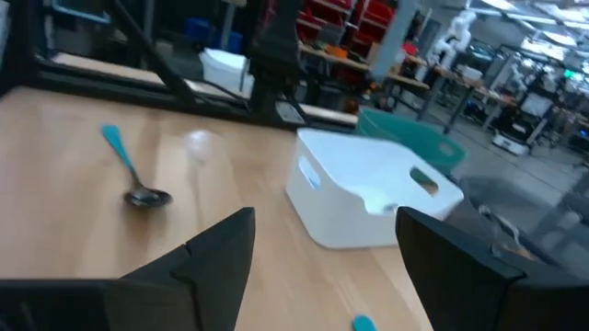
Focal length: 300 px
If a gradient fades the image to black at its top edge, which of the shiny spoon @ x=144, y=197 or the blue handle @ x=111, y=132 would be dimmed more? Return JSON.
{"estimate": "the blue handle"}

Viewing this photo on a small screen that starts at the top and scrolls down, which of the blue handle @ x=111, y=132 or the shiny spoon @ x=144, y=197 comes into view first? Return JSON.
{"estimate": "the blue handle"}

